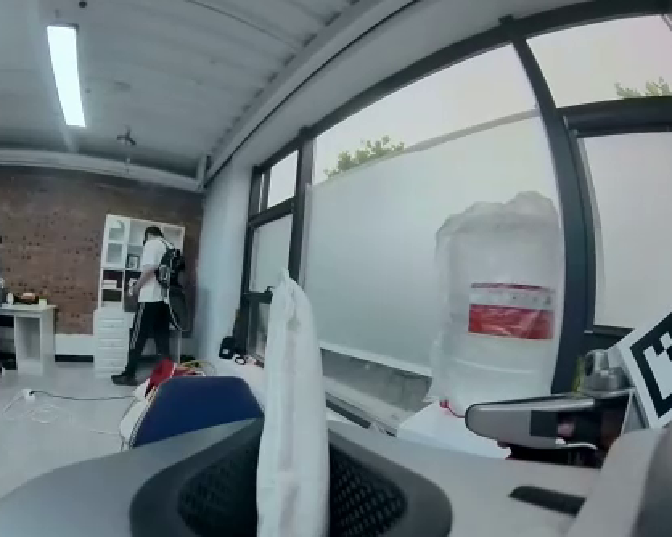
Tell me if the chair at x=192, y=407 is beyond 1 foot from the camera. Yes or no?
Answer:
yes
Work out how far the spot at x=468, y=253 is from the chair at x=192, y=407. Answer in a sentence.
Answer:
The distance is about 2.9 feet.
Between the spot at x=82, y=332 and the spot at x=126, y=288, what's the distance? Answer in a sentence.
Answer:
It comes to 3.1 feet.
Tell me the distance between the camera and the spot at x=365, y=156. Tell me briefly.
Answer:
Roughly 5.9 feet from the viewpoint.
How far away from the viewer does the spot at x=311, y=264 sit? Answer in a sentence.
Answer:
The depth is 6.7 feet.
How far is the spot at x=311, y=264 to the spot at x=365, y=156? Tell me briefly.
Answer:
~3.1 feet
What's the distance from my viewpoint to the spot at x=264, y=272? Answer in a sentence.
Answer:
I'd estimate 8.3 feet.
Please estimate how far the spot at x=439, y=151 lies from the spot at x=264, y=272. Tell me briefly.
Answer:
Best guess: 6.3 feet.
